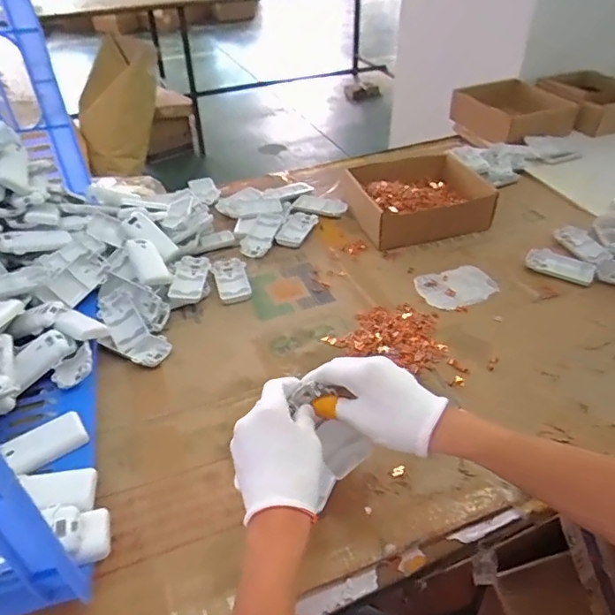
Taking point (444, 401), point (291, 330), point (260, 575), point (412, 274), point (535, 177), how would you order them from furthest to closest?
point (535, 177)
point (412, 274)
point (291, 330)
point (444, 401)
point (260, 575)

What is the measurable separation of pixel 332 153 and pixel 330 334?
1829 millimetres

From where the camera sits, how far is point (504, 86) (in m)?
1.044

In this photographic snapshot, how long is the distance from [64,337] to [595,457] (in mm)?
553

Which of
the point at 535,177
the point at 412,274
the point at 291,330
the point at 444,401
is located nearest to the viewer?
the point at 444,401

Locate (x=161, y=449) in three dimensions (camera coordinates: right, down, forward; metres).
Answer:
(-0.158, 0.154, 0.549)

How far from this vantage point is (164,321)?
680 mm

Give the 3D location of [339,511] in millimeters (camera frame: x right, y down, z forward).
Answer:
(33, 207, 516)

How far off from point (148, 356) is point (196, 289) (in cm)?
12.3

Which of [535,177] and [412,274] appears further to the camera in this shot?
[535,177]

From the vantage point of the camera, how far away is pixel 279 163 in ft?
7.066

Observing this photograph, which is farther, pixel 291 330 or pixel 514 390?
pixel 291 330

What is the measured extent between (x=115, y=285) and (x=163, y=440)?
23.9 cm

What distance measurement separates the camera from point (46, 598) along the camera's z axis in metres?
0.414

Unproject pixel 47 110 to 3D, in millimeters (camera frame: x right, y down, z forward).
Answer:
(-379, -288, 739)

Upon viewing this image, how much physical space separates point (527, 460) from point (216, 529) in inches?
11.69

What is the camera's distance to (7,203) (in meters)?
0.696

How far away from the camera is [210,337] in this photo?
679 mm

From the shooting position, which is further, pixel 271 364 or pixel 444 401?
pixel 271 364

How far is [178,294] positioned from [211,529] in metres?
0.326

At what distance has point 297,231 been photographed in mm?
838

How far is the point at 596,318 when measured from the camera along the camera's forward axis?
0.679 meters

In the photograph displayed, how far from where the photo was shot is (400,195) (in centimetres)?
83.8
